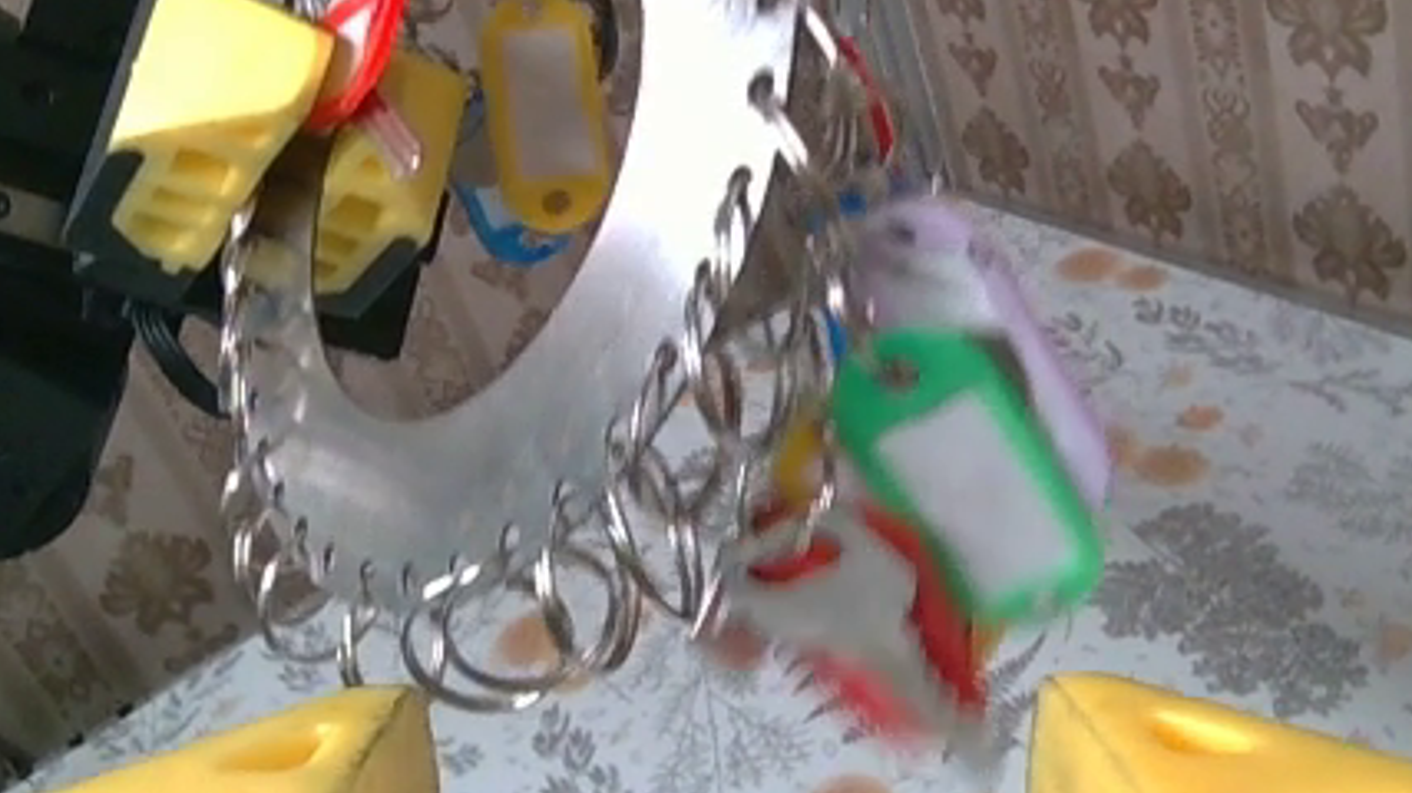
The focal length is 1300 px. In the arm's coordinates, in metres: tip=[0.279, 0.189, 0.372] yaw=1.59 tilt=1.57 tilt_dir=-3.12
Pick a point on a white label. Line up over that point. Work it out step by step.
White label: at (954, 464)
Spot straight below the gripper: below the image
Gap right in the image ~ 0.021 m
Gap up in the image ~ 0.058 m
Image right, in the arm's axes = (cos(yaw), sin(yaw)) = (cos(1.59), sin(1.59)) = (-0.019, 1.000)
Image up, in the arm's axes = (-sin(yaw), cos(yaw)) = (-1.000, -0.019)
Move = gap right * image right + gap up * image up = 0.021 * (-0.019, 1.000) + 0.058 * (-1.000, -0.019) = (-0.058, 0.020) m
Goal = tip + move = (0.279, 0.189) + (-0.058, 0.020) = (0.221, 0.209) m
Length of the move = sqrt((-0.058)**2 + 0.020**2) = 0.061 m
Lined up already (within 0.02 m)? 0.061 >= 0.02, so no
